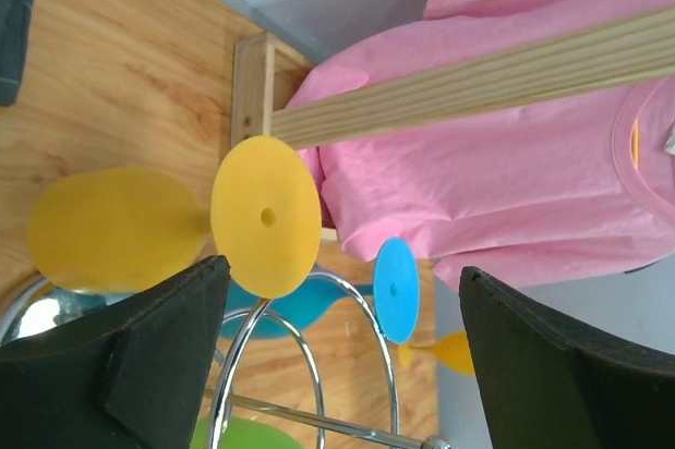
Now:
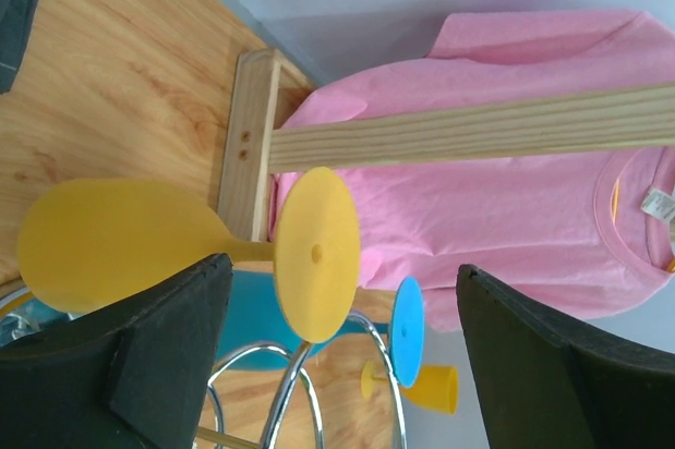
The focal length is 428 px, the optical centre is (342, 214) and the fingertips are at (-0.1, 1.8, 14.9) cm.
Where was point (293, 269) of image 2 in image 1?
[236, 231]
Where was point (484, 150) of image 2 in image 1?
[472, 106]
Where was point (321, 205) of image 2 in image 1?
[269, 172]
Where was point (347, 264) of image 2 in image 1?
[304, 225]
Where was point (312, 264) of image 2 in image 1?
[263, 226]
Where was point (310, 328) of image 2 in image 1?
[263, 285]
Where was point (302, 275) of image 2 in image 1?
[251, 236]
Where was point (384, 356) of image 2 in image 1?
[370, 315]
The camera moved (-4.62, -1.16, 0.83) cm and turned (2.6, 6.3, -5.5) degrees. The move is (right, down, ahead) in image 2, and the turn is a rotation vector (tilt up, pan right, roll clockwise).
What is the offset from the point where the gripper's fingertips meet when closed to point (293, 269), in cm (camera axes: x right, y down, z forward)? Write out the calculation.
Match in image 1: (236, 231)
Lens distortion: small
Without the rotation = (236, 231) rotated by (-2.6, -6.3, 5.5) degrees = (182, 238)
Shift in x = 182 - 293 = -111 px
Pixels from centre = 182 - 342 = -160 px
Depth = (focal length * move right - pixels from centre * move ahead) / shift = (428 * (-4.62) - (-160) * 0.83) / (-111) = (-1977.36 - (-132.8)) / (-111) = -1844.56 / (-111) = 16.6 cm
Right of the camera = (x - centre x) * depth / focal length = (293 - 342) * 16.6 / 428 = -1.9 cm
Down from the camera = (y - centre y) * depth / focal length = (269 - 214) * 16.6 / 428 = 2.1 cm
Offset = (right, down, depth) - fingertips = (-1.9, 2.1, 16.6) - (-0.1, 1.8, 14.9) = (-1.8, 0.3, 1.7) cm
Would closing now pinch that exact spot? maybe
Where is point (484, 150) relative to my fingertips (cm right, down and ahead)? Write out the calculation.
Match in image 1: (472, 106)
Lens distortion: small
Without the rotation = (472, 106) rotated by (-2.6, -6.3, 5.5) degrees = (430, 139)
Shift in x = 430 - 484 = -54 px
Pixels from centre = 430 - 342 = 88 px
Depth = (focal length * move right - pixels from centre * move ahead) / shift = (428 * (-4.62) - 88 * 0.83) / (-54) = (-1977.36 - 73.04) / (-54) = -2050.4 / (-54) = 38.0 cm
Right of the camera = (x - centre x) * depth / focal length = (484 - 342) * 38.0 / 428 = 12.6 cm
Down from the camera = (y - centre y) * depth / focal length = (150 - 214) * 38.0 / 428 = -5.7 cm
Offset = (right, down, depth) - fingertips = (12.6, -5.7, 38.0) - (-0.1, 1.8, 14.9) = (12.7, -7.5, 23.1) cm
Would closing now pinch that exact spot? no
